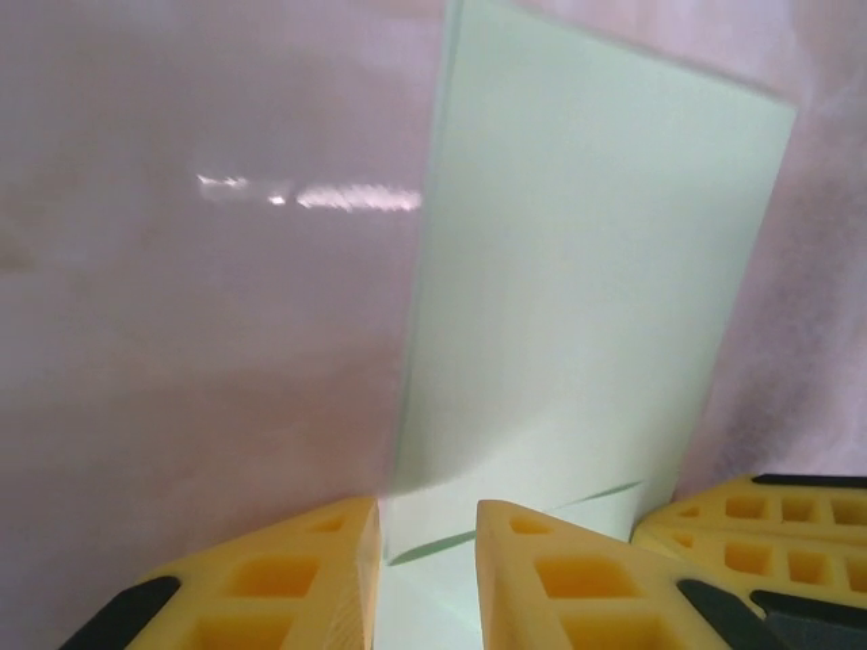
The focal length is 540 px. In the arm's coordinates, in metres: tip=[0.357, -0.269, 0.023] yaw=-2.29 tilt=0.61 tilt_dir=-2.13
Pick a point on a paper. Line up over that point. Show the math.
Paper: pixel (603, 175)
Going straight down, the gripper lands at: (405, 499)
Offset right in the image ≈ 0.043 m
Offset up in the image ≈ 0.057 m
Image right, in the arm's axes = (cos(yaw), sin(yaw)) = (cos(-2.29), sin(-2.29)) = (-0.659, -0.752)
Image up, in the arm's axes = (-sin(yaw), cos(yaw)) = (0.752, -0.659)
Move = offset right × image right + offset up × image up = 0.043 × (-0.659, -0.752) + 0.057 × (0.752, -0.659) = (0.015, -0.070) m
Target = tip + move = (0.357, -0.269) + (0.015, -0.070) = (0.372, -0.339) m
Distance to move = √(0.015² + (-0.070)²) = 0.072 m
Lined up before the move (within 0.02 m)? 0.072 ≥ 0.02, so no
